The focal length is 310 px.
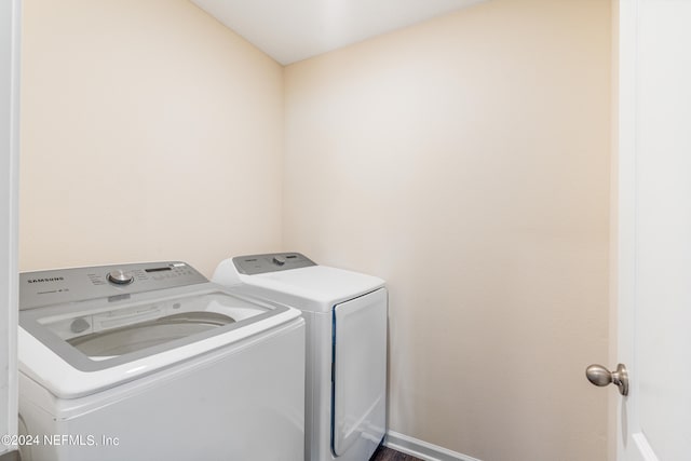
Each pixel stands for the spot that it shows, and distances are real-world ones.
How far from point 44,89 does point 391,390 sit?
2.16 m

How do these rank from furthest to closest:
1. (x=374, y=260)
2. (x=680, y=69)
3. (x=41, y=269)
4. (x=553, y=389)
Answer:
(x=374, y=260) > (x=553, y=389) > (x=41, y=269) > (x=680, y=69)

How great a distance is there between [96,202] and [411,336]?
169cm

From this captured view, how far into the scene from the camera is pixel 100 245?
134cm

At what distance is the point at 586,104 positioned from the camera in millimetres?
1385

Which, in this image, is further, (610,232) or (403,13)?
(403,13)

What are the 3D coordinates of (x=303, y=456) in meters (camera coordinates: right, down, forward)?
(-0.16, 0.88, 1.21)

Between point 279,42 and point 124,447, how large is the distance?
215 centimetres

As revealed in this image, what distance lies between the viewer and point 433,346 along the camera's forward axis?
68.7 inches

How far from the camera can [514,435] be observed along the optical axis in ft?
5.08

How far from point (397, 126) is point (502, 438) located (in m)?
1.76

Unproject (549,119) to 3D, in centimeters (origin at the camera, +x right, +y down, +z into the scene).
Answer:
(95, -52, 146)

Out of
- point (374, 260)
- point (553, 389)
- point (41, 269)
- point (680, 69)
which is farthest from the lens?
point (374, 260)

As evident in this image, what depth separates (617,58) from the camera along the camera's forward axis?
4.01 feet

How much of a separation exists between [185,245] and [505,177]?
1704 mm

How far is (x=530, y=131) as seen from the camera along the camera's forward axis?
4.92 ft

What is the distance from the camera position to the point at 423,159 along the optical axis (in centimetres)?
177

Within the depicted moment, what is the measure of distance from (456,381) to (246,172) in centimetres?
175

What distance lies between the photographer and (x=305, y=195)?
2197 millimetres

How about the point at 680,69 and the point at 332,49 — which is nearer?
the point at 680,69

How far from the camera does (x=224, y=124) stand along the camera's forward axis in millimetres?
1857

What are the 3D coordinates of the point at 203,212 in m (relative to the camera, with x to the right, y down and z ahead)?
(-0.80, -0.10, 1.76)
